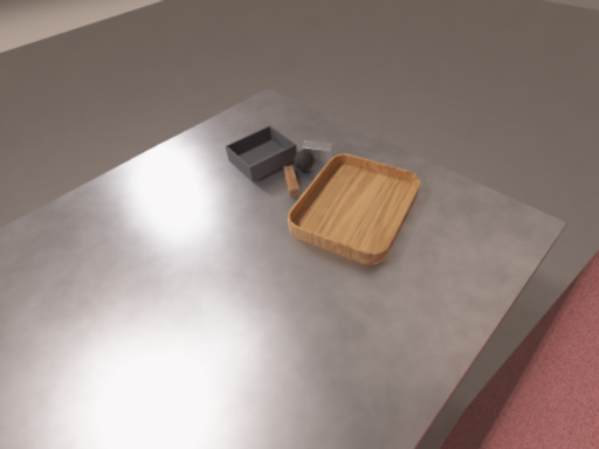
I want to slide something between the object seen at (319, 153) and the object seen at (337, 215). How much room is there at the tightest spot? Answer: roughly 1.4 cm
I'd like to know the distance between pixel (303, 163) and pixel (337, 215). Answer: roughly 14.6 cm
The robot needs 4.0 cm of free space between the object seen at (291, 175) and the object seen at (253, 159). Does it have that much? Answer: no
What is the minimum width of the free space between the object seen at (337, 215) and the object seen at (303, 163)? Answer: roughly 3.1 cm
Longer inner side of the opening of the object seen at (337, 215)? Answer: roughly 22.3 cm
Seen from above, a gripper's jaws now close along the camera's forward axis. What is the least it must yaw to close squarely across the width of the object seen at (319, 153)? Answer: roughly 14°
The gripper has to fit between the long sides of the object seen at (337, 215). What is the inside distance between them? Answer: roughly 18.1 cm
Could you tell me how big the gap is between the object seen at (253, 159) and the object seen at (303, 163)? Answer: roughly 1.5 cm
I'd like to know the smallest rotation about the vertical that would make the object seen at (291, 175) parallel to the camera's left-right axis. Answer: roughly 80°
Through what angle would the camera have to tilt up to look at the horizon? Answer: roughly 47°
